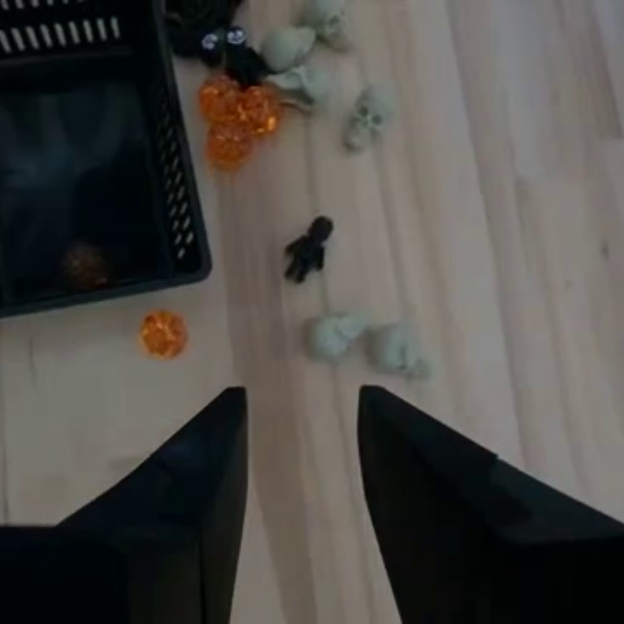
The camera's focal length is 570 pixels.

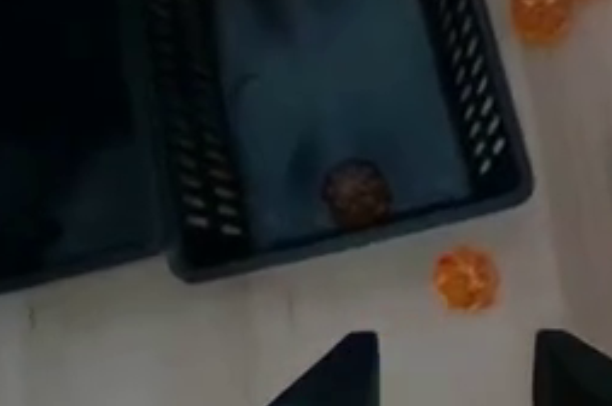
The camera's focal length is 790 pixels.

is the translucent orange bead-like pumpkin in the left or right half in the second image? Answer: right
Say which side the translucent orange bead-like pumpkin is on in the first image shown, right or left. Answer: left
